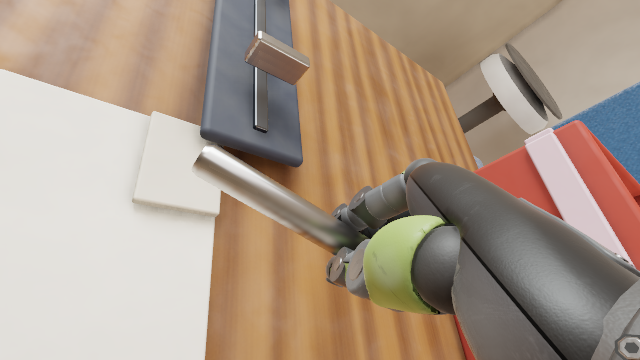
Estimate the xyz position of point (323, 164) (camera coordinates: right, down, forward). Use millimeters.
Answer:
(4, -18, 370)

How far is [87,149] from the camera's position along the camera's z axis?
0.21m

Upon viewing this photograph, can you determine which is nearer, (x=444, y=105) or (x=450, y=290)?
(x=450, y=290)

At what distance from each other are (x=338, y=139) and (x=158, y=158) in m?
0.23

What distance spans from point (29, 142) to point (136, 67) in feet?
0.36

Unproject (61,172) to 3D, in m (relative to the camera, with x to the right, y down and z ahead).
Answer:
(-0.164, -0.005, 0.198)

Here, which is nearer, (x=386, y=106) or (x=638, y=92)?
(x=386, y=106)

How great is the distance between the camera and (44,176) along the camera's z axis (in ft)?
0.63

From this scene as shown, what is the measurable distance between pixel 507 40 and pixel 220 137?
106.42 inches

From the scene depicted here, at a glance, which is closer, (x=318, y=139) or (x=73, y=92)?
(x=73, y=92)

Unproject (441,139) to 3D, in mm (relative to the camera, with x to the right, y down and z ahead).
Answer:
(248, -83, 639)

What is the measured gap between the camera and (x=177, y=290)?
0.21 meters

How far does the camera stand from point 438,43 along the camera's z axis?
7.433 feet

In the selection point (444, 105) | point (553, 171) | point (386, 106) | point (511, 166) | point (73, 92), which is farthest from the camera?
point (444, 105)

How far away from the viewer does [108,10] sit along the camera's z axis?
282mm

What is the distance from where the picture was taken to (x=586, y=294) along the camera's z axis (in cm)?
5.4

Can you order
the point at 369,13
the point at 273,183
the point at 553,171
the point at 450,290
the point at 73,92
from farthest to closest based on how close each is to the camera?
1. the point at 369,13
2. the point at 553,171
3. the point at 73,92
4. the point at 273,183
5. the point at 450,290

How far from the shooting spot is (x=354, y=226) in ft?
0.56

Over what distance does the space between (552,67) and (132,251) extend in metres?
2.56

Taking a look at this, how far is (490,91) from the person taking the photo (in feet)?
7.62

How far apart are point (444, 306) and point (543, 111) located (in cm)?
191.0

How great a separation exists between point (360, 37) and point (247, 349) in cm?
58.4

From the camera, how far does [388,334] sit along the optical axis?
0.31m
